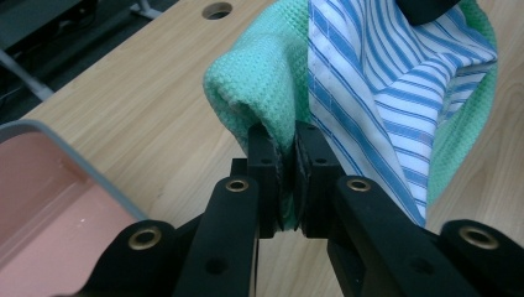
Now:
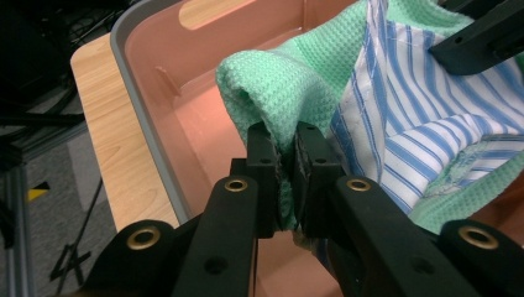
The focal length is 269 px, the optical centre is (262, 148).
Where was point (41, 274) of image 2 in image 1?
out of view
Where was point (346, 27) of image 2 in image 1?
out of view
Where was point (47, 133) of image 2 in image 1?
out of view
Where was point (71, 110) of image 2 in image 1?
out of view
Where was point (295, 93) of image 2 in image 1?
moved
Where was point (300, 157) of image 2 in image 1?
on the gripper
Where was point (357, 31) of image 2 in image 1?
out of view
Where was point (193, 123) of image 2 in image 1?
out of view
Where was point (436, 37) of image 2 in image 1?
out of view
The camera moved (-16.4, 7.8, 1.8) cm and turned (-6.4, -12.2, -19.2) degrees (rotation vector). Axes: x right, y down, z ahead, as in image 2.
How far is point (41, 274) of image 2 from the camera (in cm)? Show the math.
In image 1: out of view, so can't triangulate
Depth ~ 90.4 cm
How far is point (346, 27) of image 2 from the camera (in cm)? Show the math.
In image 1: out of view, so can't triangulate
Depth ~ 12.1 cm
